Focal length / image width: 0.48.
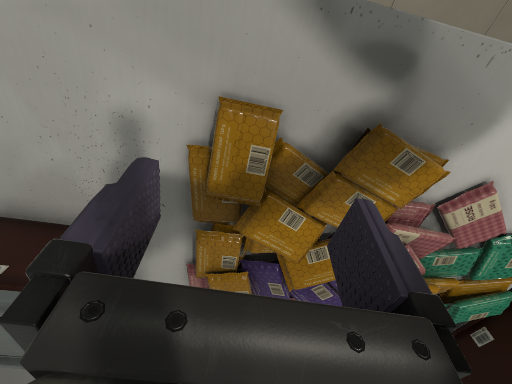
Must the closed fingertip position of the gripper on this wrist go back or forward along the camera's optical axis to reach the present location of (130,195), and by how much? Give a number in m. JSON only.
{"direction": "back", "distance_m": 0.038}

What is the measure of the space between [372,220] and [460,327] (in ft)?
2.228

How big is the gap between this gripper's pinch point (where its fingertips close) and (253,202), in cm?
17.7

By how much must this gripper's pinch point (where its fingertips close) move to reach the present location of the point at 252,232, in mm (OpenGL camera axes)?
(-3, -44, -194)

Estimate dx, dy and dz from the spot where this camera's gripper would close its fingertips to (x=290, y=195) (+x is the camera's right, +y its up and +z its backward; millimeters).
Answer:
(46, 4, -198)

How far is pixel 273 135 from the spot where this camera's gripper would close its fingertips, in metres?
0.159

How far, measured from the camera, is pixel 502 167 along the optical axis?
31.5cm

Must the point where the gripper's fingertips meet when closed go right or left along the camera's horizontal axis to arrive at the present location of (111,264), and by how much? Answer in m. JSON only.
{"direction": "left", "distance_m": 0.045}

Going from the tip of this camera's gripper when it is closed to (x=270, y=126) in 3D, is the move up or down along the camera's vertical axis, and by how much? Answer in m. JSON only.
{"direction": "up", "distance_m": 0.078}

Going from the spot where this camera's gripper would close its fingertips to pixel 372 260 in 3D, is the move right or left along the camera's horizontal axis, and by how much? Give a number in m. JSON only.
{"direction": "right", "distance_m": 0.048}

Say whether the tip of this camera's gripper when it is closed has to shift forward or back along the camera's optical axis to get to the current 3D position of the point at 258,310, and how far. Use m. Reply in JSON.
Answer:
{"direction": "back", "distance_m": 0.069}

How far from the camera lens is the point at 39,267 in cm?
6.4

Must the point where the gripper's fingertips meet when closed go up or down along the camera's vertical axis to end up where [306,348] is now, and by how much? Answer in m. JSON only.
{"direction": "down", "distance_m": 0.028}

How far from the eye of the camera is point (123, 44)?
239 millimetres

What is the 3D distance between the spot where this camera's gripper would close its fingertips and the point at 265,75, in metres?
0.175

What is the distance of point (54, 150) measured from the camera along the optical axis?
311 millimetres

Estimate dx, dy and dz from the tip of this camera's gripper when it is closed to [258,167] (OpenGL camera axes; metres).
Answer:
(0.004, 0.036, -0.154)

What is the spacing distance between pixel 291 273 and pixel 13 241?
39.3 centimetres

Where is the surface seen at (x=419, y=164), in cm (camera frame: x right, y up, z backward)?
(18.0, 3.0, -27.8)

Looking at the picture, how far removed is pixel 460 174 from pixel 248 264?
12.52 inches
